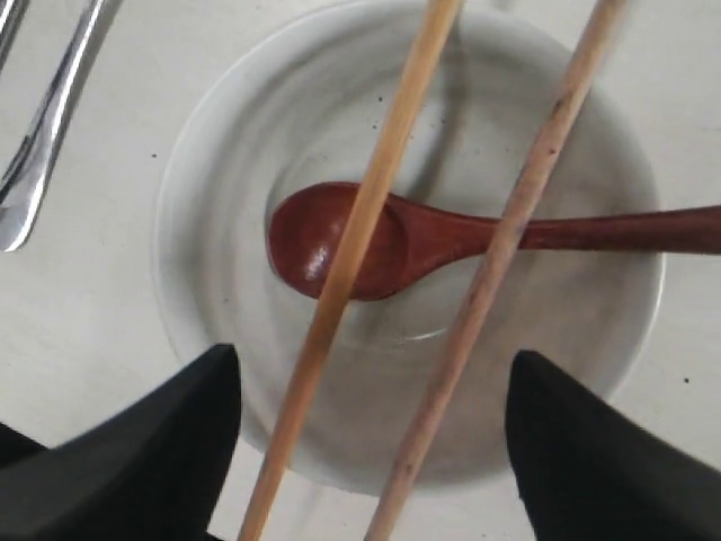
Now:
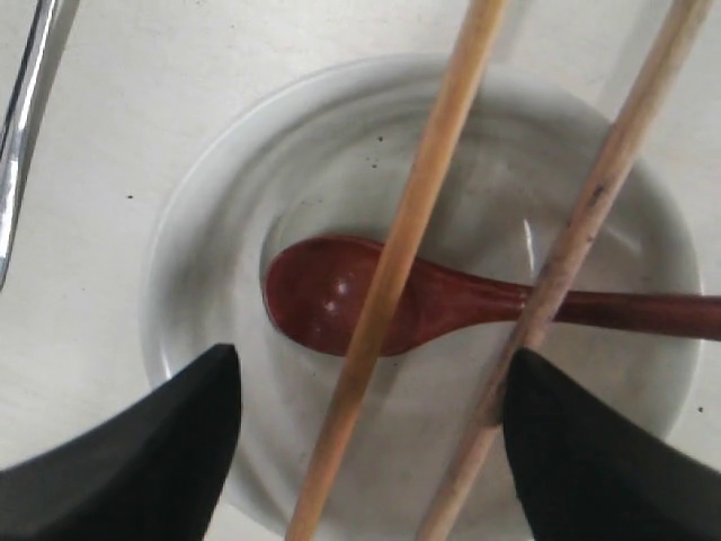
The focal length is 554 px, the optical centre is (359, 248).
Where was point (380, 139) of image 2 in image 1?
[380, 99]
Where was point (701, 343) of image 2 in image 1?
[663, 260]
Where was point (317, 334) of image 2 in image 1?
[313, 279]
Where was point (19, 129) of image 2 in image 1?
[64, 91]
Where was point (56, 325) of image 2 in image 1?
[77, 277]
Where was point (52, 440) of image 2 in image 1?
[61, 393]
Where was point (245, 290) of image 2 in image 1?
[249, 235]
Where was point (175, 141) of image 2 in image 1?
[197, 105]
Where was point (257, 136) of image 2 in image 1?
[263, 67]
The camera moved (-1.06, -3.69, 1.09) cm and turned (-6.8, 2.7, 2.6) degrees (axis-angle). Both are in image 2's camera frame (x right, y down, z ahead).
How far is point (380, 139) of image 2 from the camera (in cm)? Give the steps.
In image 1: (380, 99)
Lens distortion: small
Without the rotation = (380, 99) rotated by (6.8, -2.7, -2.6) degrees = (346, 26)
Disparity in y = 26 - 139 = -113 px
Pixels from centre = 26 - 248 = -222 px
Depth = (focal length × move down - pixels from centre × move ahead) / disparity = (554 × (-3.69) - (-222) × 1.09) / (-113) = (-2044.26 - (-241.98)) / (-113) = -1802.28 / (-113) = 15.9 cm
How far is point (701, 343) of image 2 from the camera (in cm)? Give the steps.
In image 1: (663, 260)
Lens distortion: small
Without the rotation = (663, 260) rotated by (6.8, -2.7, -2.6) degrees = (630, 182)
Disparity in y = 182 - 343 = -161 px
Pixels from centre = 182 - 248 = -66 px
Depth = (focal length × move down - pixels from centre × move ahead) / disparity = (554 × (-3.69) - (-66) × 1.09) / (-161) = (-2044.26 - (-71.94)) / (-161) = -1972.32 / (-161) = 12.3 cm
